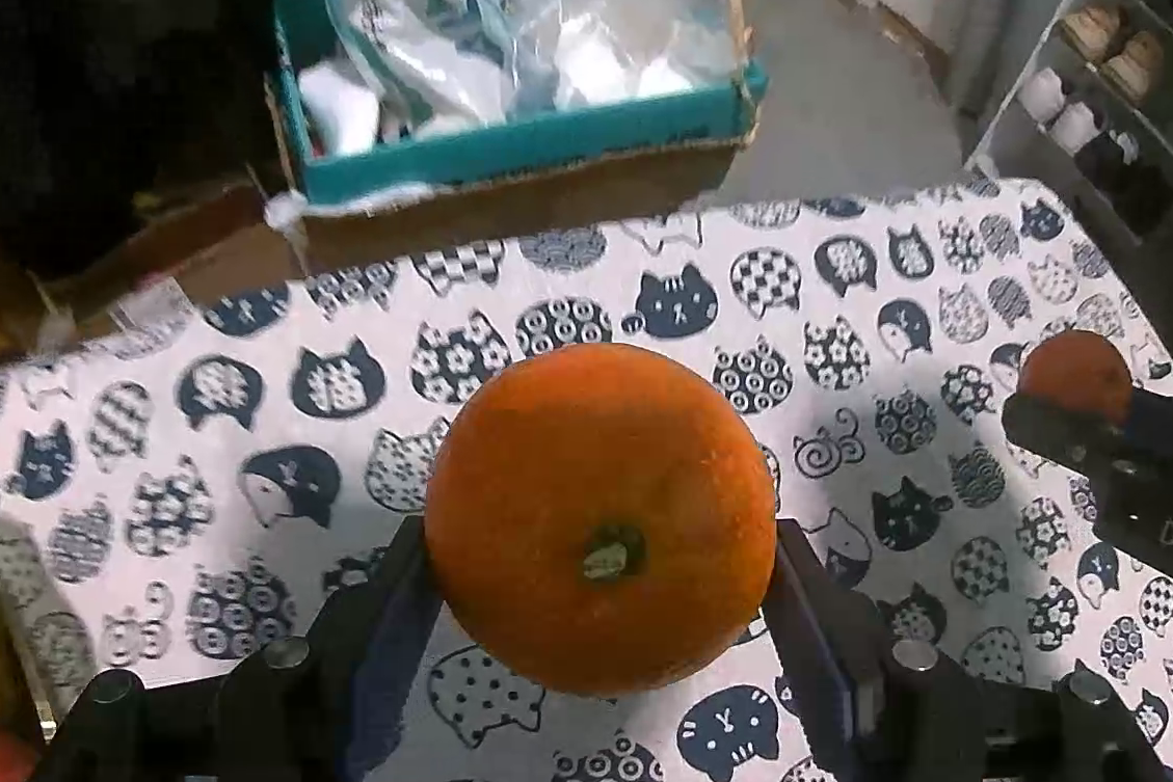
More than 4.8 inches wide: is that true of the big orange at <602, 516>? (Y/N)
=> N
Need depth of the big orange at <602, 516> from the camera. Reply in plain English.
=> The camera is separated from the big orange at <602, 516> by 3.4 inches.
